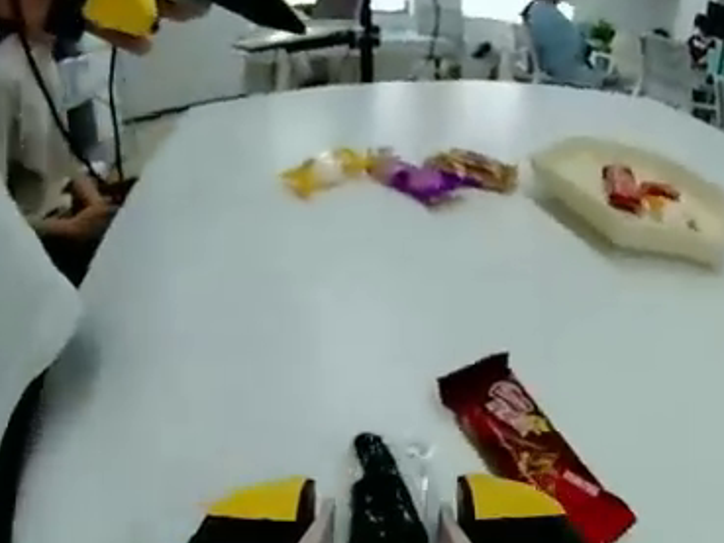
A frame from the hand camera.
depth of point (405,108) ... 58.0 cm
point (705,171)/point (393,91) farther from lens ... point (393,91)
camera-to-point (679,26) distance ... 359.6 cm
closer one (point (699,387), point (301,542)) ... point (301,542)
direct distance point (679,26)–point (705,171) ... 584.2 cm
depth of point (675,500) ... 11.1 cm
